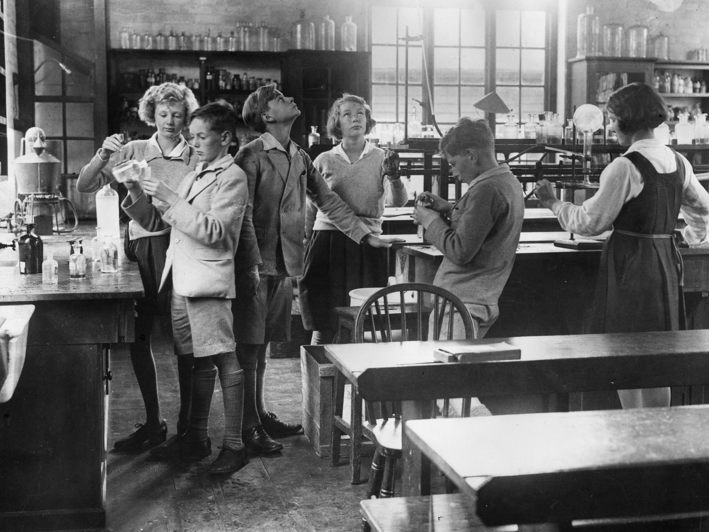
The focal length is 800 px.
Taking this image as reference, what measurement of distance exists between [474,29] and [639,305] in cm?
691

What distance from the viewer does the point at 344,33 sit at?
8.64 meters

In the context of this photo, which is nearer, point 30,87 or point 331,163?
point 331,163

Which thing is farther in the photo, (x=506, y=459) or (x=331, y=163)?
(x=331, y=163)

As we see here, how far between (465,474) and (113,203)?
3425mm

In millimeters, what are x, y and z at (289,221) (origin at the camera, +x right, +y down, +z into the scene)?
(-277, -191, 3408)

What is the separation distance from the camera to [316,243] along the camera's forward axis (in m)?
4.24

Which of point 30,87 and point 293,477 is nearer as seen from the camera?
point 293,477

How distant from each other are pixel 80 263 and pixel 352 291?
1274 mm

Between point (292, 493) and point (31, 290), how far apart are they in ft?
3.92

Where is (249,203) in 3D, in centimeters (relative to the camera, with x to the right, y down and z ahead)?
(-42, -25, 320)

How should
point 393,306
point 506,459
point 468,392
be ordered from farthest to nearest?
point 393,306 > point 468,392 > point 506,459

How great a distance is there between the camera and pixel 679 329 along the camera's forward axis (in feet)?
10.6

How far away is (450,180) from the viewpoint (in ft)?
27.7

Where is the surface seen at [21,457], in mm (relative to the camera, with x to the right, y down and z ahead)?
(-1078, 620, 2586)

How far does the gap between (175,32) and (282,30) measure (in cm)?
114

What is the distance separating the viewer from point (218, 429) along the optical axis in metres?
3.79

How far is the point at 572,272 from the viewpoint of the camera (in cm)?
409

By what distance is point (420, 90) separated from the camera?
922 cm

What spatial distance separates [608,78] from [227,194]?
23.0 feet

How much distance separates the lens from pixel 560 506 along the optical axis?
1407mm

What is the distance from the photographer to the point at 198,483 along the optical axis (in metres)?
3.05

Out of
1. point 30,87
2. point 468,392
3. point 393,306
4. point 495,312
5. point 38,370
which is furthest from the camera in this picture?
point 30,87
